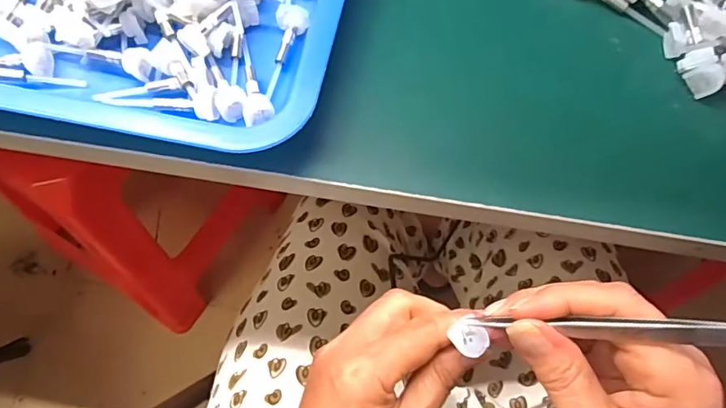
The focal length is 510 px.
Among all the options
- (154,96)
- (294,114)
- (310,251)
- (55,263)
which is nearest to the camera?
(294,114)

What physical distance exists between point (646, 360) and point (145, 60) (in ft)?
0.927

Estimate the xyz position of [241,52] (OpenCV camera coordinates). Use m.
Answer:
(-0.071, -0.087, 0.294)

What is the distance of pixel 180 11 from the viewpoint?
0.285 meters

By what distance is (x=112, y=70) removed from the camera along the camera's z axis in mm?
296

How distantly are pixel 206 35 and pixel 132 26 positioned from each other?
4.8cm

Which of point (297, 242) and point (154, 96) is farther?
point (297, 242)

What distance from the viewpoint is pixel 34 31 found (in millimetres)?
288

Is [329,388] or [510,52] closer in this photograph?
[329,388]

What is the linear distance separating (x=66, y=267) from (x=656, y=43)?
1.063 meters

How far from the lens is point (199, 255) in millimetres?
854

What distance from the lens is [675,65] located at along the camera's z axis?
0.997 ft

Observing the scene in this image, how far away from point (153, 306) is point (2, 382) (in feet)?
1.107

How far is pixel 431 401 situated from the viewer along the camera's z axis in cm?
25.0

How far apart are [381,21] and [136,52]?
0.471 ft

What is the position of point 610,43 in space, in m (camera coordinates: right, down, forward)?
(0.149, -0.096, 0.315)

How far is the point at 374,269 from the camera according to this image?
50.1cm

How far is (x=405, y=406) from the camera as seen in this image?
0.808 ft

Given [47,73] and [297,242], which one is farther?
[297,242]

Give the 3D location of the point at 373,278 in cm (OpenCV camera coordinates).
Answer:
(0.9, 7.3, 49.1)

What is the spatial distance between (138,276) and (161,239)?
300 mm

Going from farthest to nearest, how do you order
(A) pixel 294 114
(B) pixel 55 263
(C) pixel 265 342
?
1. (B) pixel 55 263
2. (C) pixel 265 342
3. (A) pixel 294 114

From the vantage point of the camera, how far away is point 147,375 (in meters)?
0.945
